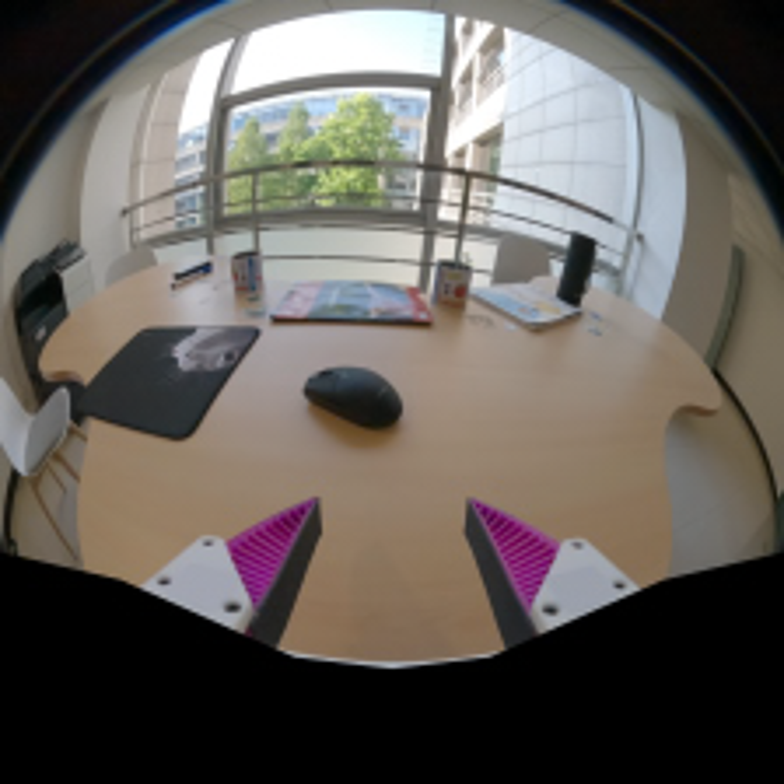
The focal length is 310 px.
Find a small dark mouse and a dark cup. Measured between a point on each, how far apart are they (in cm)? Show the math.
Small dark mouse: pixel (362, 397), depth ≈ 30.4 cm
Dark cup: pixel (582, 253), depth ≈ 65.0 cm
Difference across the image ≈ 66.6 cm
Depth difference = 65.0 - 30.4 = 34.6 cm
Distance = √(difference across the image² + depth difference²) = √(66.6² + 34.6²) = 75.1 cm
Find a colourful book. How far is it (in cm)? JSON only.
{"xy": [313, 299], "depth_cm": 55.7}
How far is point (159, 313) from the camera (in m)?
0.515
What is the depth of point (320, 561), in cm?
19.7
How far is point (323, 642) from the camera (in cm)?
14.6
